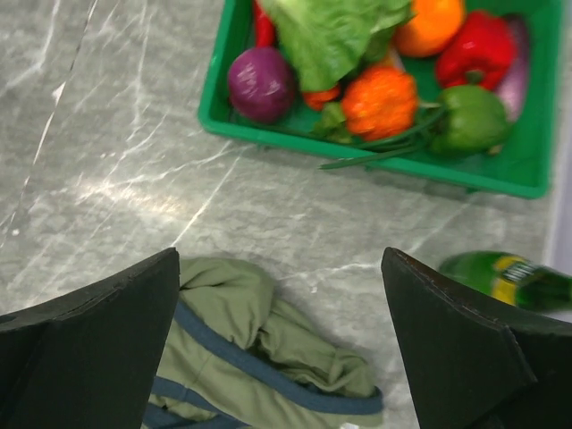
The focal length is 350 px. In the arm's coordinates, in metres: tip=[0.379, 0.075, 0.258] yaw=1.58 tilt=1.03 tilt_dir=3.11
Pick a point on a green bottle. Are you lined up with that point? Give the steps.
Green bottle: at (500, 280)
Where the gripper would land if lowered straight down: (274, 262)
Error right in the picture ≈ 0.191 m
Error up in the picture ≈ -0.016 m
Picture right, in the arm's axes = (cos(yaw), sin(yaw)) = (cos(1.58), sin(1.58)) = (-0.009, 1.000)
Picture up, in the arm's axes = (-sin(yaw), cos(yaw)) = (-1.000, -0.009)
Move = error right · picture right + error up · picture up = 0.191 · (-0.009, 1.000) + (-0.016) · (-1.000, -0.009) = (0.014, 0.191) m
Goal = tip + move = (0.379, 0.075) + (0.014, 0.191) = (0.393, 0.266) m
Distance to move = √(0.014² + 0.191²) = 0.192 m
Lined up (within 0.02 m)? 0.192 ≥ 0.02, so no
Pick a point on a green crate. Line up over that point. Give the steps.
Green crate: at (375, 164)
Where the gripper would land if lowered straight down: (274, 262)
Error right in the picture ≈ 0.100 m
Error up in the picture ≈ 0.097 m
Picture right, in the arm's axes = (cos(yaw), sin(yaw)) = (cos(1.58), sin(1.58)) = (-0.009, 1.000)
Picture up, in the arm's axes = (-sin(yaw), cos(yaw)) = (-1.000, -0.009)
Move = error right · picture right + error up · picture up = 0.100 · (-0.009, 1.000) + 0.097 · (-1.000, -0.009) = (-0.098, 0.099) m
Goal = tip + move = (0.379, 0.075) + (-0.098, 0.099) = (0.281, 0.174) m
Distance to move = √((-0.098)² + 0.099²) = 0.139 m
Lined up to begin with (within 0.02 m)? 0.139 ≥ 0.02, so no
